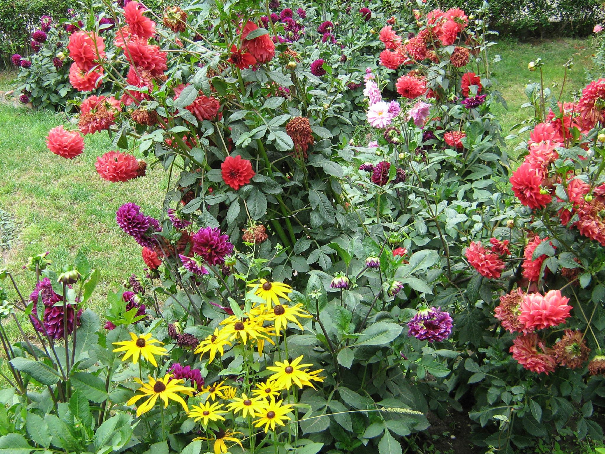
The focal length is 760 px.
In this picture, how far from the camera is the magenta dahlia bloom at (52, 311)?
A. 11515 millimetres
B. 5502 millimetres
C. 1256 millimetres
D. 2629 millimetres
C
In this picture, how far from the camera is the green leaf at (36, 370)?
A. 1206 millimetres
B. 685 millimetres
A
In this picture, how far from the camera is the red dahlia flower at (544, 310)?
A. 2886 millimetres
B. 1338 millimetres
B
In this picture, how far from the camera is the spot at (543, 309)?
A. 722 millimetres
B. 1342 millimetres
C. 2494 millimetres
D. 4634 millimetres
B
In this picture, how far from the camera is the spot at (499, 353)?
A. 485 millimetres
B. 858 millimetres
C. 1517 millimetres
C
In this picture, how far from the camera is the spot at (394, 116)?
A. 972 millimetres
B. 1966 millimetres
B
